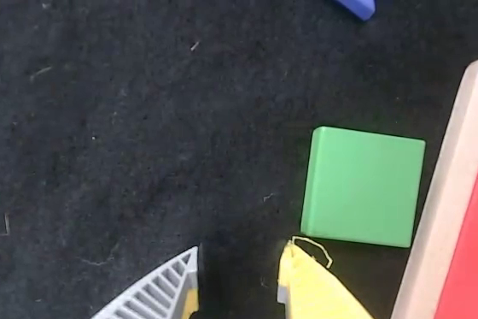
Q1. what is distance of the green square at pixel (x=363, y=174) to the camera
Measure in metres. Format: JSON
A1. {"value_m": 0.122}

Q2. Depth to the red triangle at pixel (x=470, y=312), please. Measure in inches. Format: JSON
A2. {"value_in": 5.0}

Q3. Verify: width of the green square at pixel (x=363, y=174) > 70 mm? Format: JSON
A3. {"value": false}

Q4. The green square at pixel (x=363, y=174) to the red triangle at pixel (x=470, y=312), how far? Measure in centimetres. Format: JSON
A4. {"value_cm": 5.7}

